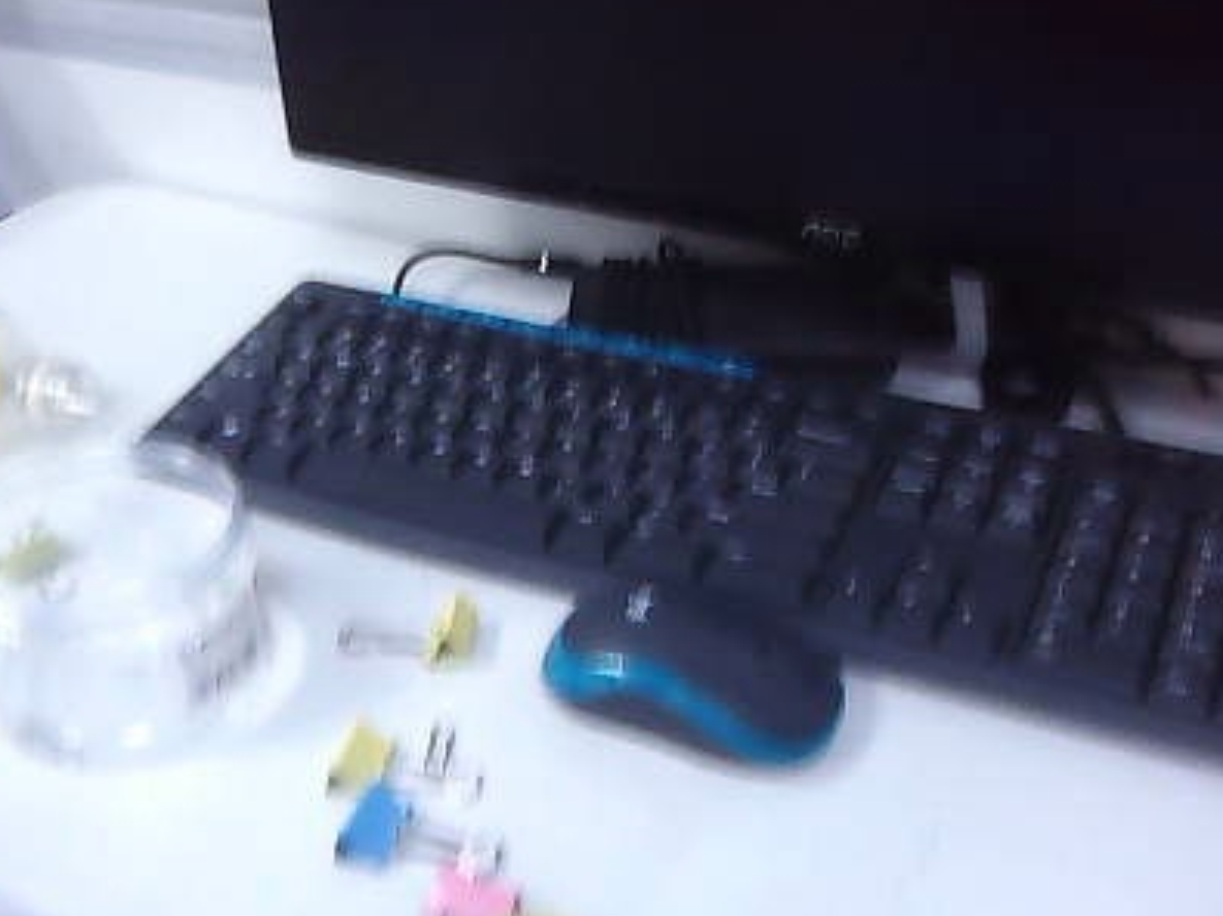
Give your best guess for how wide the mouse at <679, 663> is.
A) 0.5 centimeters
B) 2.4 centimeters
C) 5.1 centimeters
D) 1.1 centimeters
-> C
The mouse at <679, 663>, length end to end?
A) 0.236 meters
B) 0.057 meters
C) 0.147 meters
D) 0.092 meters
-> D
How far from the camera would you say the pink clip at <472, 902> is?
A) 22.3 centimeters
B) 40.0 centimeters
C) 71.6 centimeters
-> B
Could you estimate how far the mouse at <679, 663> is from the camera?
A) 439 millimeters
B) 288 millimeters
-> A
